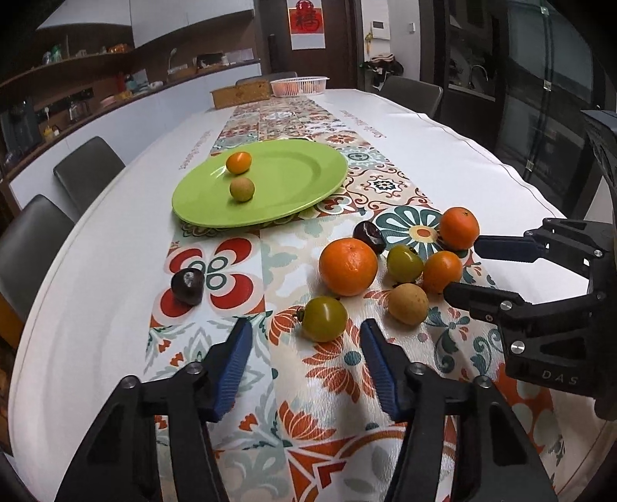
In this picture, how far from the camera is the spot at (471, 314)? It's roughly 11.2 centimeters from the lens.
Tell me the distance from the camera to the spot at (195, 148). About 44.9 centimeters from the camera.
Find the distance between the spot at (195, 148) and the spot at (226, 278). Around 41.9 centimeters, point to point.
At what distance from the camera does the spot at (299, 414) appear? Close to 11.3 centimeters.
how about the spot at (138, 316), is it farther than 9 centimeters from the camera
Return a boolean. true
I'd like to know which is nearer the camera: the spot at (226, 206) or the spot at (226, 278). Going with the spot at (226, 278).
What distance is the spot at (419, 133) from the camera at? It's 42.2 centimeters away.
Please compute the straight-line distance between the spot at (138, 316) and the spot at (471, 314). 24.6 centimeters
